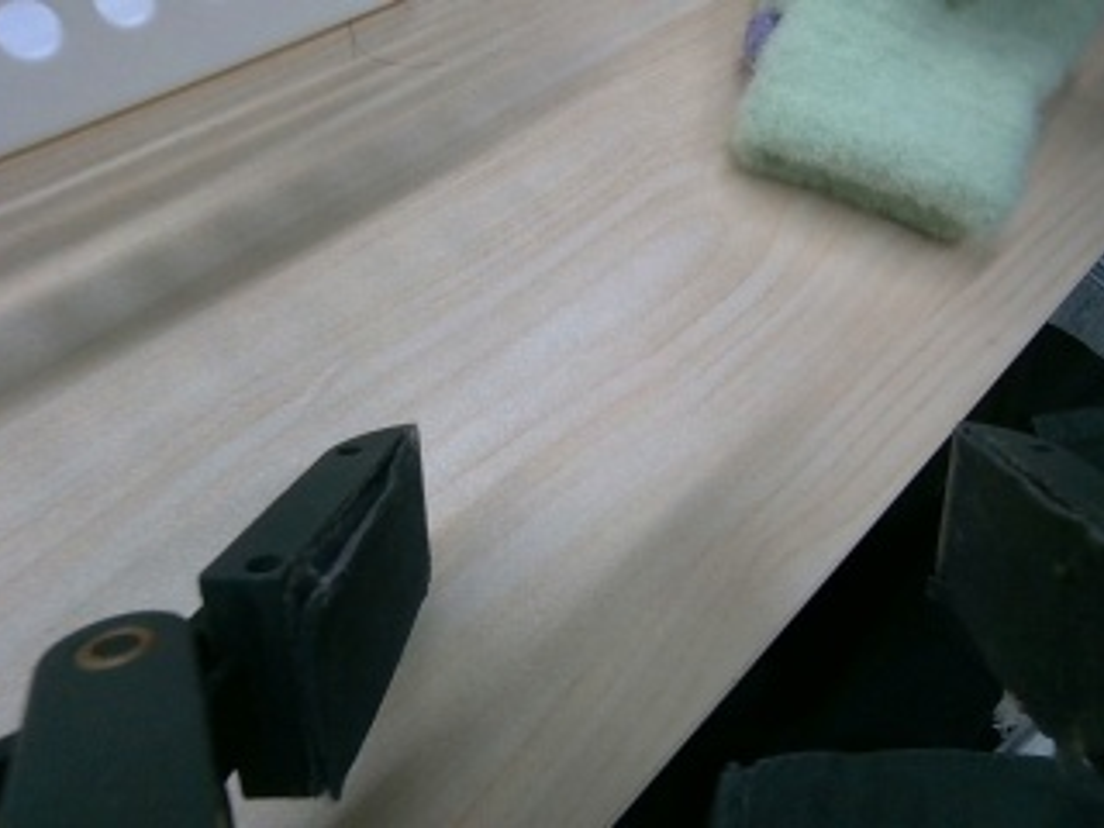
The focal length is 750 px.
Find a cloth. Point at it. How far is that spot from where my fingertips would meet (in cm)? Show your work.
Where the fingertips would meet: at (696, 457), depth ≈ 11.2 cm
Cloth: at (898, 91), depth ≈ 15.6 cm
Ahead = object depth − fingertip depth = 15.6 − 11.2 = 4.4 cm
Right of the fingertips ≈ 4.7 cm
Down from the fingertips ≈ -7.4 cm
Total distance = √(ahead² + right² + down²) = √(4.4² + 4.7² + (-7.4)²) = 9.8 cm
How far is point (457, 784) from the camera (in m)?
0.100
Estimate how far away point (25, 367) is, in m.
0.113
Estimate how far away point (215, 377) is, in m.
0.118
